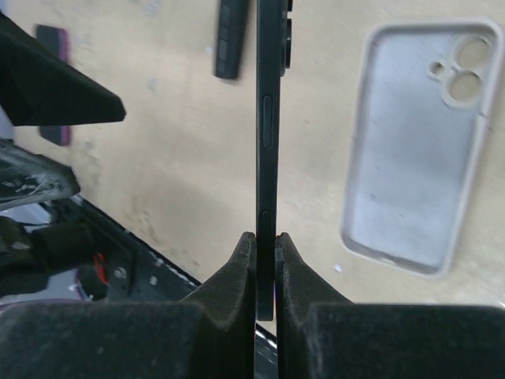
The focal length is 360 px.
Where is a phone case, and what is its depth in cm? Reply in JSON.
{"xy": [421, 122], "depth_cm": 21.9}
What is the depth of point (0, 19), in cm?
18.7
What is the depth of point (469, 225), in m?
0.215
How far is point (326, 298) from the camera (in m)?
0.081
